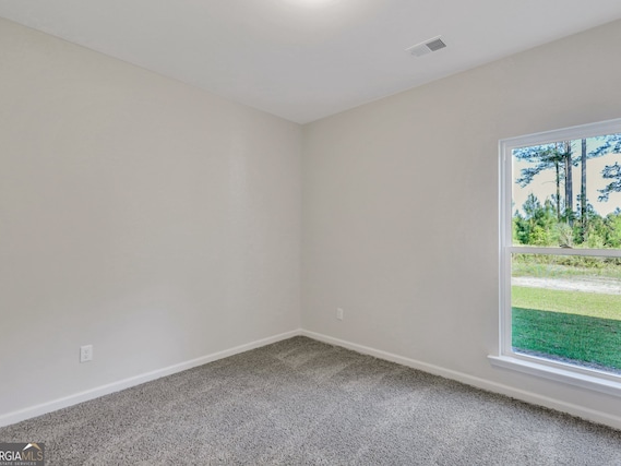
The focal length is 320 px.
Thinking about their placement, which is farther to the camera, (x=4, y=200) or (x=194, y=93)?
(x=194, y=93)

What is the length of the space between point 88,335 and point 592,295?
11.9 ft

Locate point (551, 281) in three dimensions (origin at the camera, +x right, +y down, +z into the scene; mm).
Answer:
(1800, 357, 2309)

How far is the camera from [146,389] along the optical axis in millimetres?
2599

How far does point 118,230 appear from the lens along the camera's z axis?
2595mm

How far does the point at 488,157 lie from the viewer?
2503mm

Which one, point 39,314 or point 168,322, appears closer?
point 39,314

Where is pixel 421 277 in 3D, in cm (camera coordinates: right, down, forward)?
(102, 41, 289)

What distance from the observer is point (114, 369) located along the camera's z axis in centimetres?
257

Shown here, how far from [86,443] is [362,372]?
2009 millimetres

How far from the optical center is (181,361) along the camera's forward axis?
2.96 meters

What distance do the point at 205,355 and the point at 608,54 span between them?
392cm

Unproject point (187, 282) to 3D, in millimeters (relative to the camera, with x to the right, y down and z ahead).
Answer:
(-1129, 452, 3005)

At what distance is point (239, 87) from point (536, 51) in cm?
243

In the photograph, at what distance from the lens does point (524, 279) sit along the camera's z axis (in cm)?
242

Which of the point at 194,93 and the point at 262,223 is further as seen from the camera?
the point at 262,223

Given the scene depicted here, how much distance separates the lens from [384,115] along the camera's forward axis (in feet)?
10.4

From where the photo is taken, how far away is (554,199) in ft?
7.58

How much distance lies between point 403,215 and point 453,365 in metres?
1.38

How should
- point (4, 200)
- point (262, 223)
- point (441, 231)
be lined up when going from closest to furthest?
point (4, 200), point (441, 231), point (262, 223)

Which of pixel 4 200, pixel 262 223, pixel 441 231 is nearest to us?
pixel 4 200

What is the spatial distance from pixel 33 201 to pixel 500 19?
328 cm

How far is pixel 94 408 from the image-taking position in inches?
91.0
